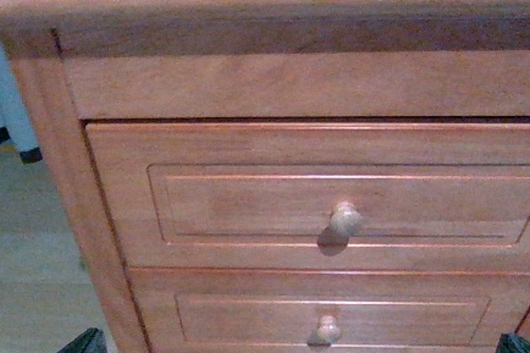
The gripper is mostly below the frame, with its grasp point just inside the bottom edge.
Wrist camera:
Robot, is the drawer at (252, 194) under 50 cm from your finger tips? yep
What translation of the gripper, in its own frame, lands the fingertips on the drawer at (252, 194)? left: 1.1 cm / down: 7.9 cm / forward: 25.9 cm
